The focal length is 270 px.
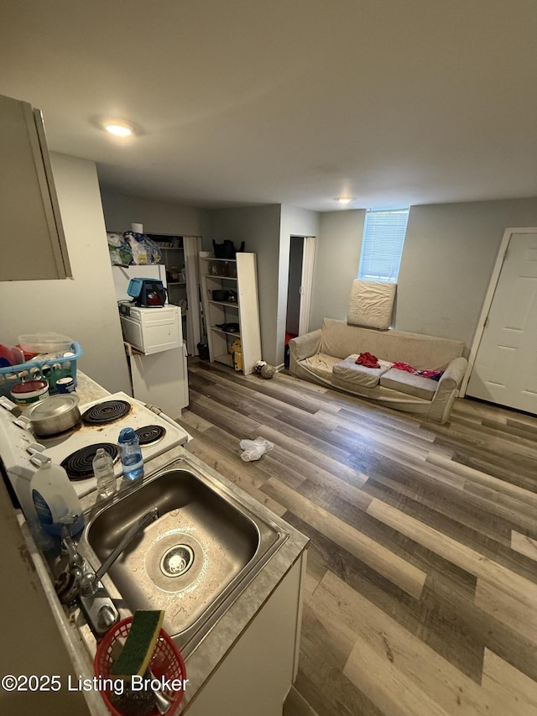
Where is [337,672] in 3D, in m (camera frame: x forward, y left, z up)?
(1.19, -0.30, -1.38)

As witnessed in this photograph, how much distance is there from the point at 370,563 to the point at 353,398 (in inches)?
82.6

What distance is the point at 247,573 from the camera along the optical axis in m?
0.78

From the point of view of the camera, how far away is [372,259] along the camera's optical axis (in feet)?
13.0

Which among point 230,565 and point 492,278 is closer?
point 230,565

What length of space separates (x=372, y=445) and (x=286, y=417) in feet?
3.05

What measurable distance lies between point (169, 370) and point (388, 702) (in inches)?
103

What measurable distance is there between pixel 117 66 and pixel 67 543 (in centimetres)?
155

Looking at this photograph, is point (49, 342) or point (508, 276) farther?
point (508, 276)

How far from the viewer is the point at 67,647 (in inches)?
22.9

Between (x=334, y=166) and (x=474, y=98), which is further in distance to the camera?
(x=334, y=166)

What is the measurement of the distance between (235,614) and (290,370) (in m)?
3.50

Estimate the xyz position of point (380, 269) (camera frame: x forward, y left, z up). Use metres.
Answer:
(3.93, -1.62, 1.28)

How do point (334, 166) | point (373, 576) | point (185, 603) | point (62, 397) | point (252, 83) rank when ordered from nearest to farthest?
point (185, 603)
point (252, 83)
point (62, 397)
point (373, 576)
point (334, 166)

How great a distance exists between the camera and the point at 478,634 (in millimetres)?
1333

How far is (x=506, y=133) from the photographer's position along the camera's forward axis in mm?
1340

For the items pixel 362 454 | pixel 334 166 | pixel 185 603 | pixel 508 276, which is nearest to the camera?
pixel 185 603

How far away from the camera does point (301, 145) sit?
5.23 ft

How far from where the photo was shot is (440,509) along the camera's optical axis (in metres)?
1.99

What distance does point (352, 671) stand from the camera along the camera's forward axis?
1.19m

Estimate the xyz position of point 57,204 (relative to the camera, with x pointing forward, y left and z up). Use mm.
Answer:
(711, 553, 403)

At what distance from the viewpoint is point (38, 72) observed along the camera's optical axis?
1.01 m

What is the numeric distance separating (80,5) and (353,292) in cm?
372
